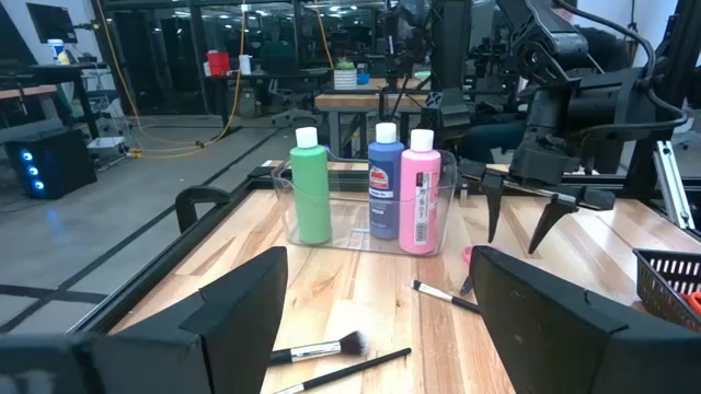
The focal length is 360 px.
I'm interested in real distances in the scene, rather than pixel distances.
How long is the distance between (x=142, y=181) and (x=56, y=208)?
2.158 ft

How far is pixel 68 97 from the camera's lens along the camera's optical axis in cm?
338.8

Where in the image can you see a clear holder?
[364,212]

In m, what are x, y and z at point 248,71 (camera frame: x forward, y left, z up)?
(3.629, 1.078, 1.323)

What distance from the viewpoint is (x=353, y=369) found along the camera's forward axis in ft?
1.035

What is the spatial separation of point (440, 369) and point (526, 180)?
25.7 cm

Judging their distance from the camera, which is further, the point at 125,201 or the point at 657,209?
the point at 125,201

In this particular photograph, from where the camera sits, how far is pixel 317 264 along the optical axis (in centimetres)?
47.6

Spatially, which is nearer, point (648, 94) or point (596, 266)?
point (648, 94)

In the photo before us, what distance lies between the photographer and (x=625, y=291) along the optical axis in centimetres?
40.7

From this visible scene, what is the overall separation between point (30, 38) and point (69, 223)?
197.3cm

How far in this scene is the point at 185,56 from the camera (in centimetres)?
452.8

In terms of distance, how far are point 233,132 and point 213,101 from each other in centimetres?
59.6

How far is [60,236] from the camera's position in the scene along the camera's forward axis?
2247 millimetres

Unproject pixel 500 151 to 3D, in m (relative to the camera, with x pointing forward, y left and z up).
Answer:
(2.058, -0.855, 0.284)

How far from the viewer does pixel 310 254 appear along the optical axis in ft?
1.639

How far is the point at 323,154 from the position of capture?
0.469 m

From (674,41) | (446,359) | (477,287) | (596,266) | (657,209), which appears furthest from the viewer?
(657,209)
